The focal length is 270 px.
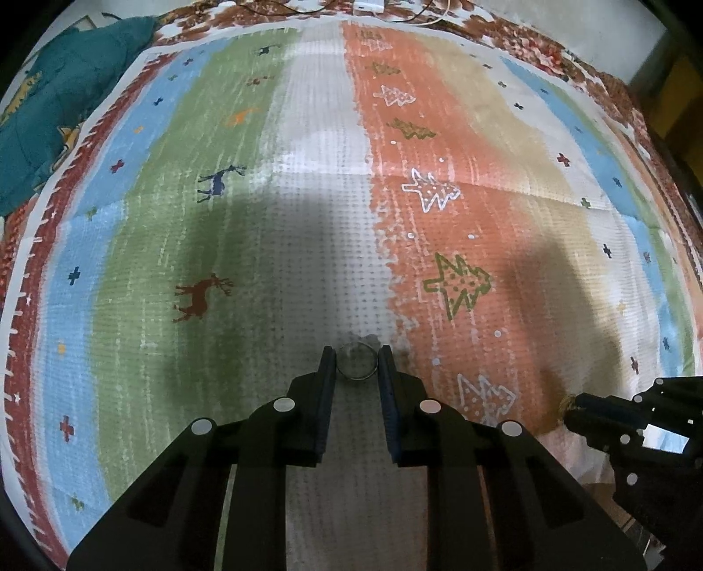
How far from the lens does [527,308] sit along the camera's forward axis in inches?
5.68

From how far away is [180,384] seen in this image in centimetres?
10.8

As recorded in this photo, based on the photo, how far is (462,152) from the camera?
0.615ft

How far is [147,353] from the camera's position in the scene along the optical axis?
0.362 ft

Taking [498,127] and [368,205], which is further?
[498,127]

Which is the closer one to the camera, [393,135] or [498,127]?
[393,135]

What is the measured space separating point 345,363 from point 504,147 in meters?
0.237

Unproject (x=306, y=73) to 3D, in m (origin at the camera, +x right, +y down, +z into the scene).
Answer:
(-0.052, -0.227, 0.212)

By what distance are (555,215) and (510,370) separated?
0.481ft

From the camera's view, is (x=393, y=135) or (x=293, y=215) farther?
(x=393, y=135)

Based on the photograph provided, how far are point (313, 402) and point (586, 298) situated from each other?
0.209m

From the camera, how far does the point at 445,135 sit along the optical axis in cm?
19.3

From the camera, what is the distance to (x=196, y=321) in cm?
12.0

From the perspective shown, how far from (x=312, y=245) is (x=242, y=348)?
65mm

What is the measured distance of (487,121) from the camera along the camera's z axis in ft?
0.710

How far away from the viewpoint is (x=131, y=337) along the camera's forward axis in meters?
0.111

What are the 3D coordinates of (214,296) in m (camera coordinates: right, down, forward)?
(-0.073, 0.003, 0.126)

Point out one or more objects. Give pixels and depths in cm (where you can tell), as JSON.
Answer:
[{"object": "clear round bangle", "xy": [357, 360]}, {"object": "striped mat", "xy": [307, 175], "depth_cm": 15.9}, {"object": "teal quilt", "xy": [66, 96]}]
